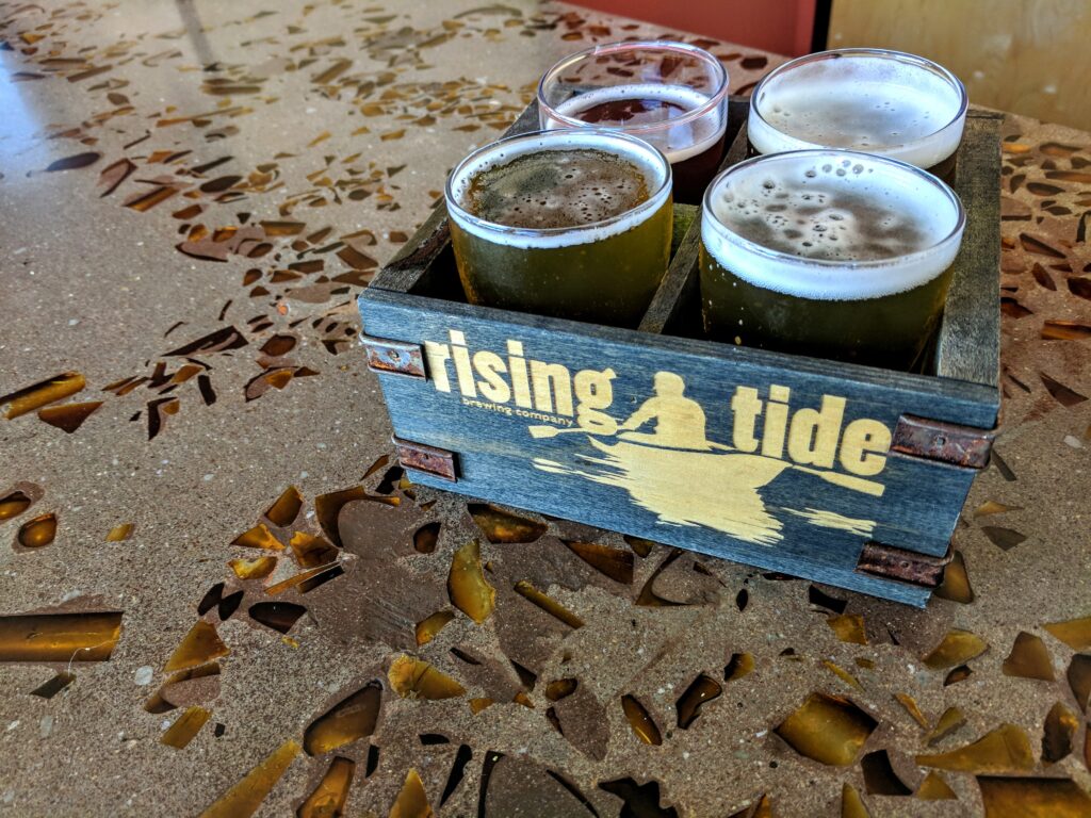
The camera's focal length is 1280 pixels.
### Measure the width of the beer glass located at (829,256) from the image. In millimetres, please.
65 millimetres

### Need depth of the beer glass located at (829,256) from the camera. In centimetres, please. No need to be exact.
33 centimetres

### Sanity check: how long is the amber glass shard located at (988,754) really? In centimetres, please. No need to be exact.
3 centimetres

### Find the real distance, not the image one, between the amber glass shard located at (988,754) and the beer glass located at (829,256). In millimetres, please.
130 millimetres

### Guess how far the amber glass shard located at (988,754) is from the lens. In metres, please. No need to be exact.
0.31 metres

